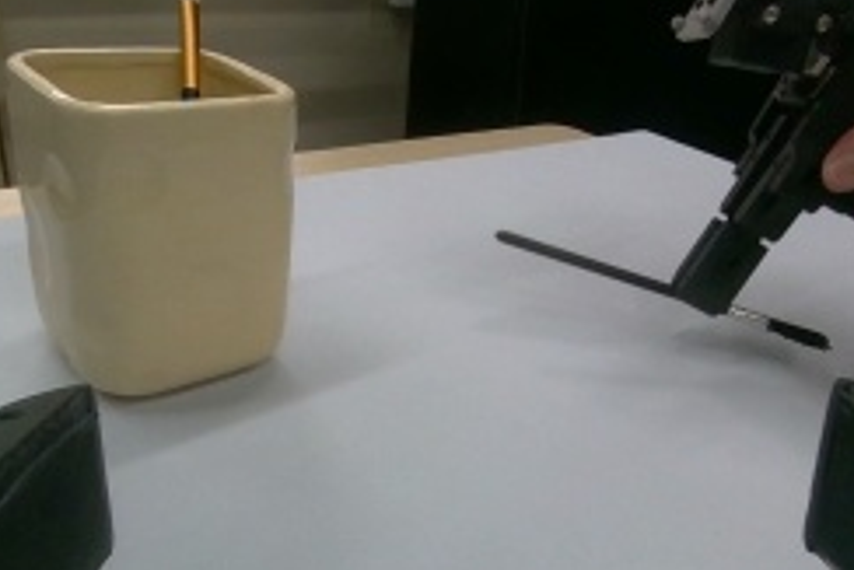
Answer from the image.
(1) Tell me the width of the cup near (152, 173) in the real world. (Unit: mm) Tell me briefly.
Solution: About 91 mm.
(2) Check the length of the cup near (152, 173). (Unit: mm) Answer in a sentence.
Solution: I'd say 135 mm.
